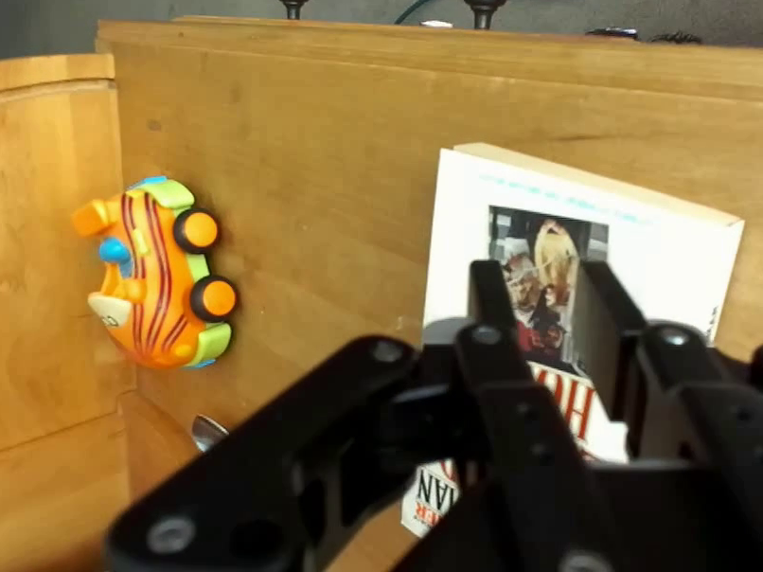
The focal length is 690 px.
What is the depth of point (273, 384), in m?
0.426
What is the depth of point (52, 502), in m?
0.541
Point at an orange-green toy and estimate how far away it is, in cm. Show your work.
Position in the image: (161, 303)
Endpoints: (131, 187), (181, 367)
Size in the image = √((181 − 131)² + (367 − 187)²) = 187 px
Actual size ≈ 11.5 cm
Distance from the camera = focal length × actual size ÷ size in the image = 690 × 11.5 ÷ 187 = 42.4 cm
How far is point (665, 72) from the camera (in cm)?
22.7
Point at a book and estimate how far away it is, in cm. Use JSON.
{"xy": [536, 215], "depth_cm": 24.0}
